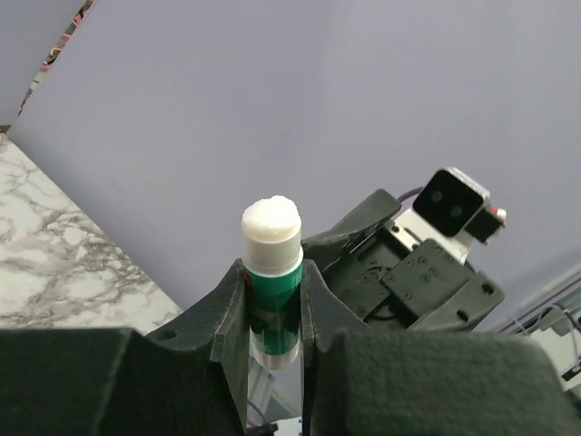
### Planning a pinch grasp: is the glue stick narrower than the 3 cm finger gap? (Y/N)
Y.

